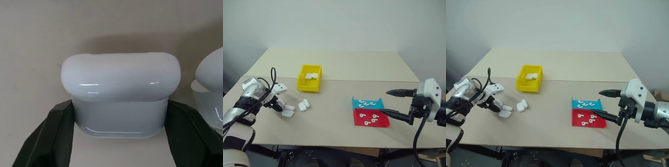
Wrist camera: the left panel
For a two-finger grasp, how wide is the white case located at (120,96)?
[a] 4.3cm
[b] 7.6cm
[a] 4.3cm
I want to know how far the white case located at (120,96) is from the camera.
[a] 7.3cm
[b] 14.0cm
[a] 7.3cm
